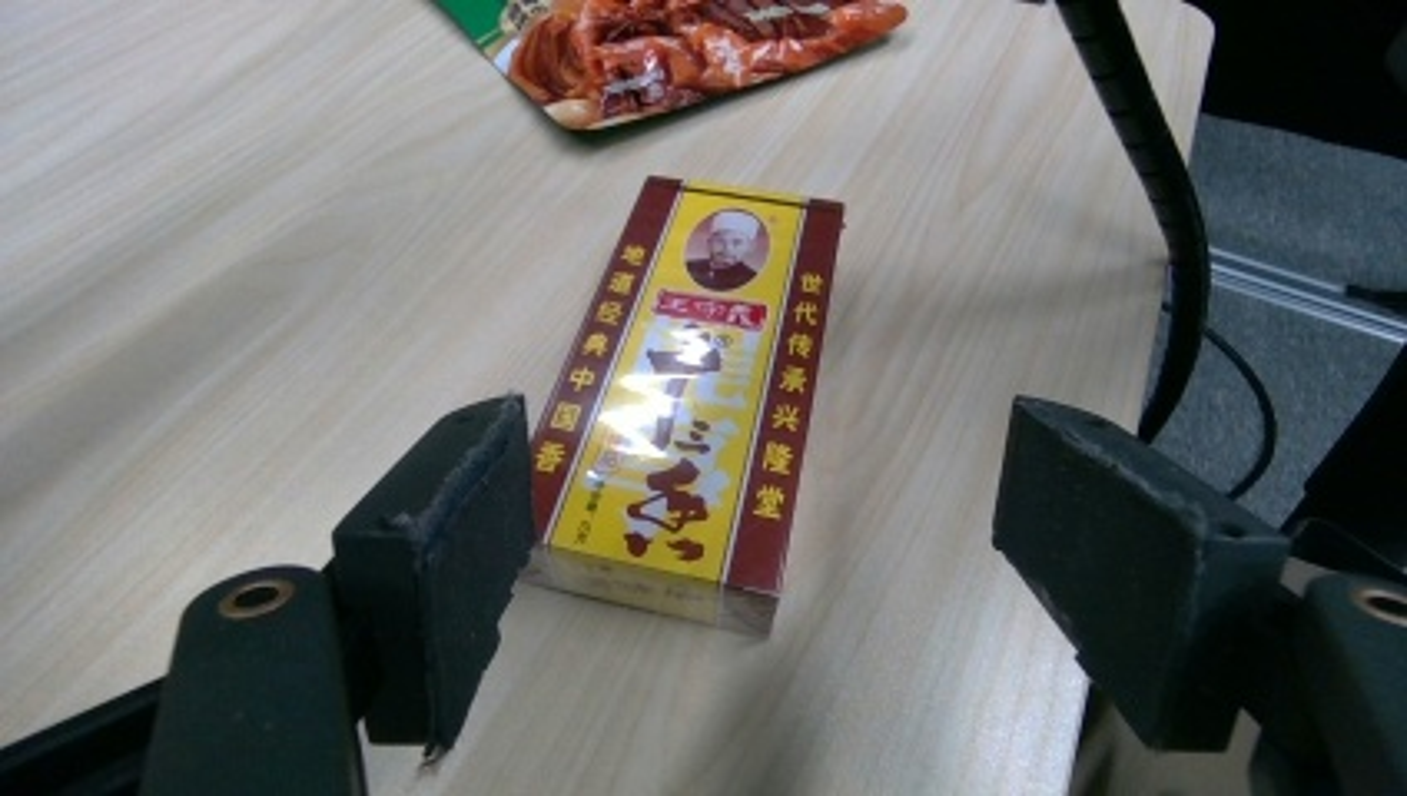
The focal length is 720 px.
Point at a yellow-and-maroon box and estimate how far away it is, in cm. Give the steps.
Position in the image: (675, 412)
Edge pixels: (562, 377), (807, 419)
Size in the image = sqrt((807 - 562)^2 + (419 - 377)^2) = 249 px
Actual size: about 5.7 cm
Depth = focal length * actual size / size in the image = 720 * 5.7 / 249 = 16.5 cm
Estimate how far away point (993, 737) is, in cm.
14.5
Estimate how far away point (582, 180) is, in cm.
24.9
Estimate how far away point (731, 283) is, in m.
0.186
